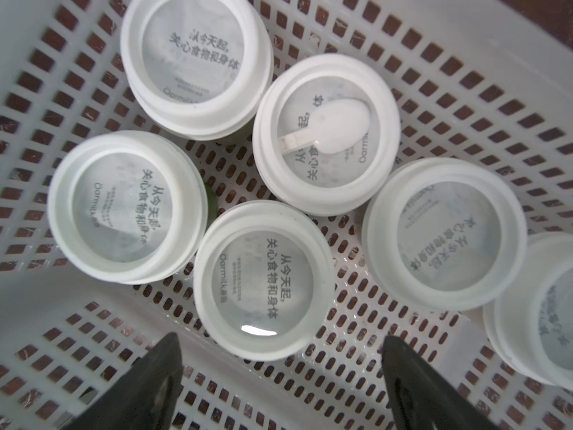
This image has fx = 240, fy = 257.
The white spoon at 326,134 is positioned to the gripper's right.
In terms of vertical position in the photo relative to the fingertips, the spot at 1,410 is further down.
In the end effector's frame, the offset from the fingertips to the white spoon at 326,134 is 2.1 cm to the right, 6.7 cm up and 5.7 cm forward.
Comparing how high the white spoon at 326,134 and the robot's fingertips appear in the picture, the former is higher.
